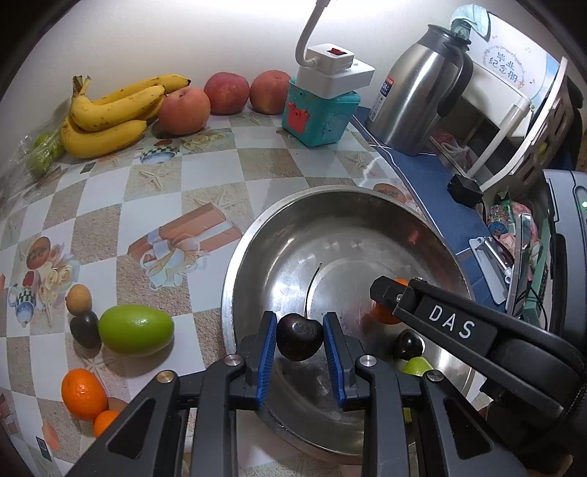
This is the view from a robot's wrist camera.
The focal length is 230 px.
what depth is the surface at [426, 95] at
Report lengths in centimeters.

25.9

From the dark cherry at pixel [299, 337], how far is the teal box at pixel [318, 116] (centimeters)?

25.2

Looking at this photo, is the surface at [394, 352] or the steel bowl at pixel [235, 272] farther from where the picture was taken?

surface at [394, 352]

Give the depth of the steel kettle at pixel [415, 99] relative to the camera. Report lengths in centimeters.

27.5

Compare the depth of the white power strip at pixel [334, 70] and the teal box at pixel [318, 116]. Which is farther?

teal box

